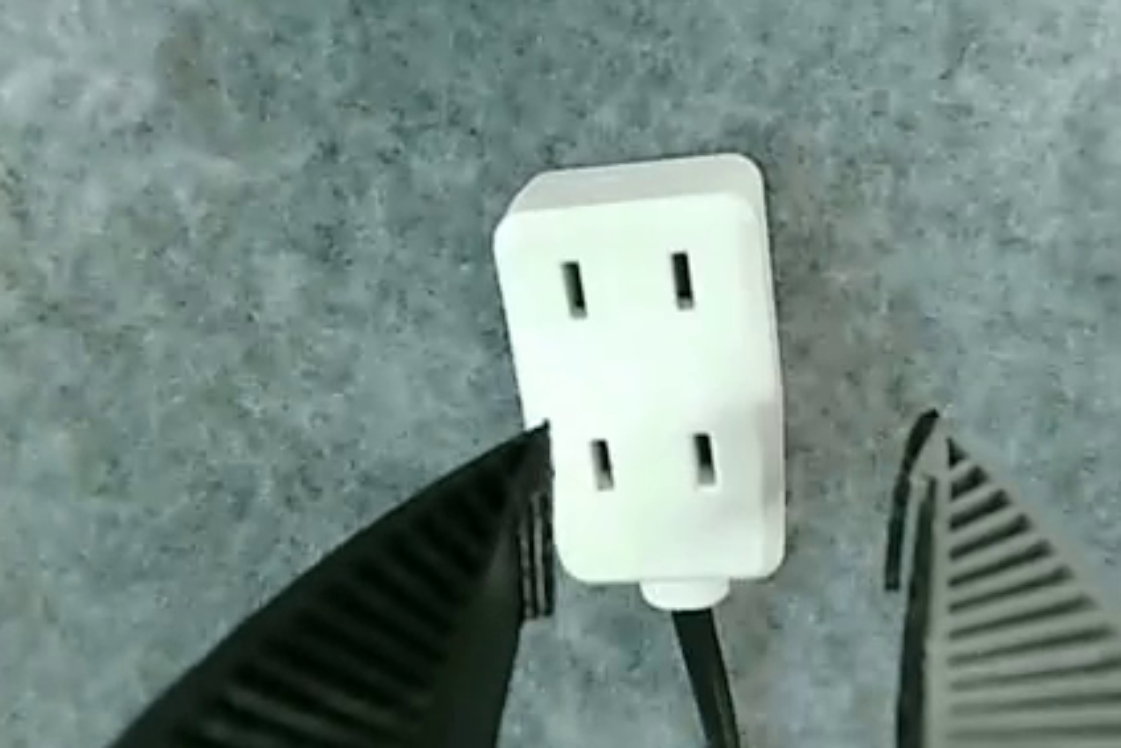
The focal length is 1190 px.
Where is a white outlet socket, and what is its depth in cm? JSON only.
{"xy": [646, 371], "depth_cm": 13.1}
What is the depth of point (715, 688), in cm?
16.4
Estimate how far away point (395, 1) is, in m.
0.141
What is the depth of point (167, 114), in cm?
14.9
